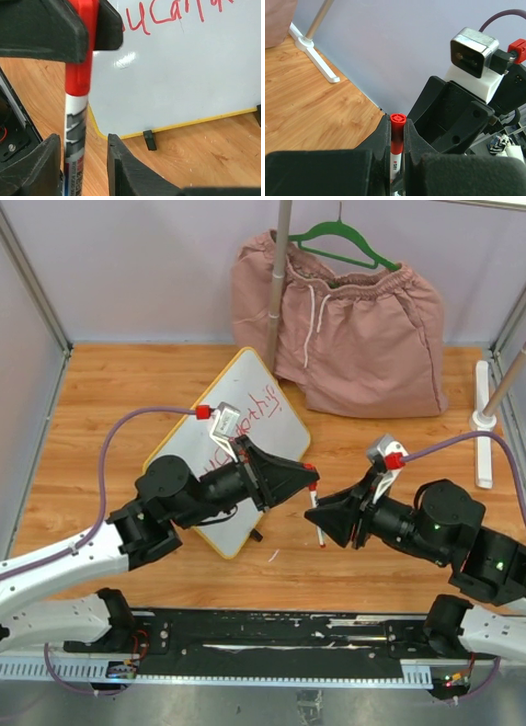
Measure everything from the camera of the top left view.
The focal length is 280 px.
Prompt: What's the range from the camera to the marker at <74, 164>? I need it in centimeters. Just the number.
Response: 12.6

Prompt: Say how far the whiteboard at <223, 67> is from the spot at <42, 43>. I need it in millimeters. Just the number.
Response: 317

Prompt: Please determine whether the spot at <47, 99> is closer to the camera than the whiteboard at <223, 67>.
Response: nope

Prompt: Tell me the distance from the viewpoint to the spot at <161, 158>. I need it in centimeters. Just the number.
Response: 42.5

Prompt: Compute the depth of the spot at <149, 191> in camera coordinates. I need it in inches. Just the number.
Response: 3.0

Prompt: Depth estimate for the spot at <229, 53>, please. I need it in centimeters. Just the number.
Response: 37.4

